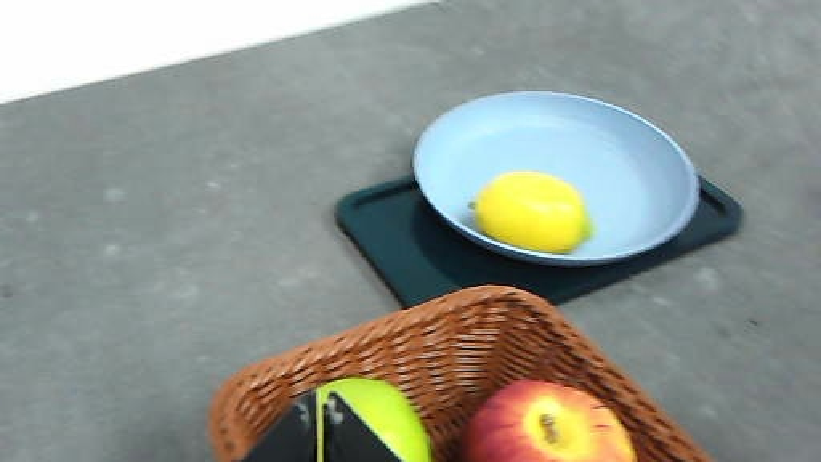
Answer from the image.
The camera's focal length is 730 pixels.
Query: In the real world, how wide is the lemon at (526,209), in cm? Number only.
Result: 7.3
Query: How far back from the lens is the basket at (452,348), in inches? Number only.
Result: 16.3
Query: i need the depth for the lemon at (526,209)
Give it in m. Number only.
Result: 0.484
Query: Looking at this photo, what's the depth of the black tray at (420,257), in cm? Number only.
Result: 52.8
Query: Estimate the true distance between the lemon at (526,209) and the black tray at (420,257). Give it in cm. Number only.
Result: 8.4
